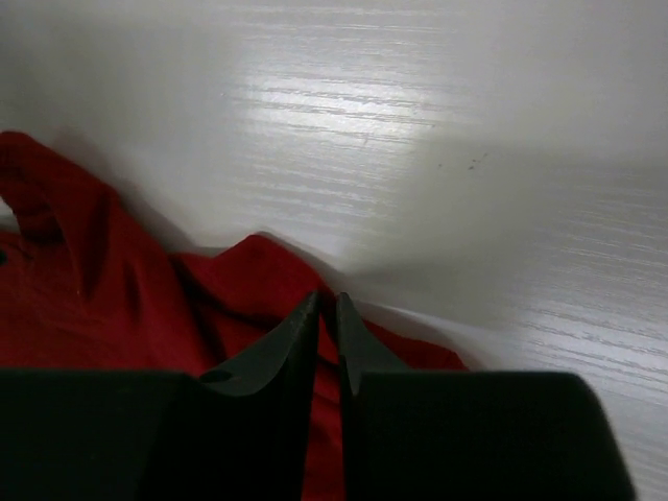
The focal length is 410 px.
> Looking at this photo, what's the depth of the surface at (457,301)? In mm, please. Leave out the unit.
142
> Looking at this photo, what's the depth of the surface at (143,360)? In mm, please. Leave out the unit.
183
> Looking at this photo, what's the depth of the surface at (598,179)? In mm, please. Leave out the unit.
114
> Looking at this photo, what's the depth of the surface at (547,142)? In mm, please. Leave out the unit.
115
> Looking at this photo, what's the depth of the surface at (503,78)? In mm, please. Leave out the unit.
113
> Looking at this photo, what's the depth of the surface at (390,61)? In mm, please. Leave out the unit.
121
